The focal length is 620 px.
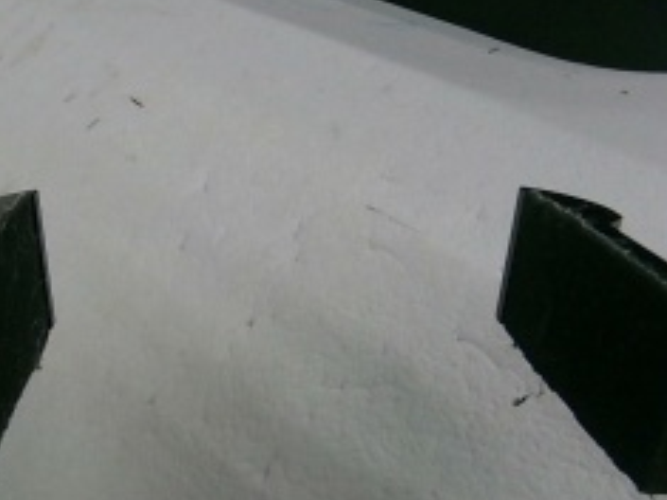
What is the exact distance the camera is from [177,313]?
0.138 m

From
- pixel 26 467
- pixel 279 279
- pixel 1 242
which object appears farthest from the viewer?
pixel 279 279

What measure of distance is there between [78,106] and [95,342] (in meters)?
0.079

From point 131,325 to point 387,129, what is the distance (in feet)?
0.281

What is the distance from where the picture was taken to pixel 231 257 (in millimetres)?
147

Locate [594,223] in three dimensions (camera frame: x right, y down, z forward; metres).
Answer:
(0.037, -0.004, 0.097)

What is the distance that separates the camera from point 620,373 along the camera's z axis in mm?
89

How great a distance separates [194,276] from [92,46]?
0.314 feet

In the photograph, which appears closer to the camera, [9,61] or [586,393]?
[586,393]

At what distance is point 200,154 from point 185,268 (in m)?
0.036

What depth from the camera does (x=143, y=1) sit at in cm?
20.2

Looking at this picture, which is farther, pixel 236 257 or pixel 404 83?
pixel 404 83

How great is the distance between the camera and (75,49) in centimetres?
18.8

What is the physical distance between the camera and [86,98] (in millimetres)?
176

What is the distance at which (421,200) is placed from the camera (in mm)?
159

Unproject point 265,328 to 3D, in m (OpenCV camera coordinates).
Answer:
(-0.016, 0.017, 0.137)

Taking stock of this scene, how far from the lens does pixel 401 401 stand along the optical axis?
0.426 ft

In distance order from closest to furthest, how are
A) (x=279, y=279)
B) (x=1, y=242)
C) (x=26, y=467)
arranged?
(x=1, y=242) < (x=26, y=467) < (x=279, y=279)

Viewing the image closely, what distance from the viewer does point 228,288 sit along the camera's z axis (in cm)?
14.3

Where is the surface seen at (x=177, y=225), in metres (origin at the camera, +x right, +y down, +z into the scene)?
(-0.040, -0.006, 0.152)

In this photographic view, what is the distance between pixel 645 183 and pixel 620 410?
0.302ft

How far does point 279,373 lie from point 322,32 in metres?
0.112
